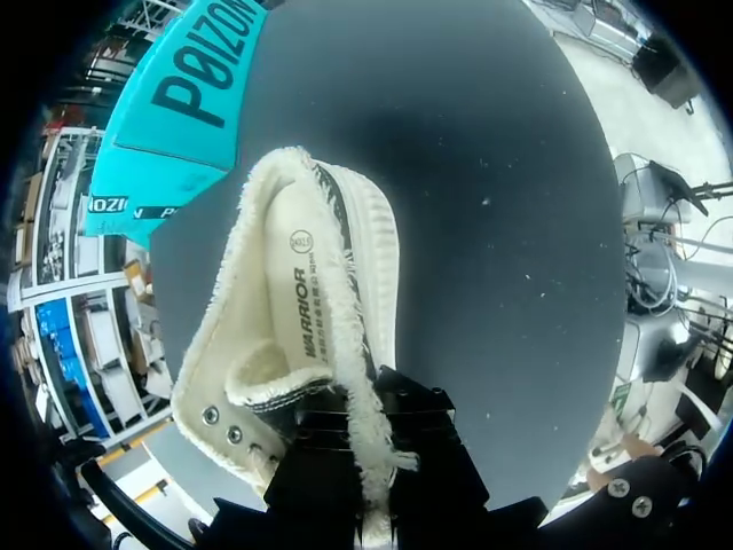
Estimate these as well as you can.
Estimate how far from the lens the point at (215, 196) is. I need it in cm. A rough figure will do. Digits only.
23

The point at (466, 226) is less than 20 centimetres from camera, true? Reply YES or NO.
YES

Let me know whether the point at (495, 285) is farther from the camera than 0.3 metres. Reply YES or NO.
NO

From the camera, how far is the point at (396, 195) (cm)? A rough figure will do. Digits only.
17

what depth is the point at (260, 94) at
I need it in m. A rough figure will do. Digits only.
0.20

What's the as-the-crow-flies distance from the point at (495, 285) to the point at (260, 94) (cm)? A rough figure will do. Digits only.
32

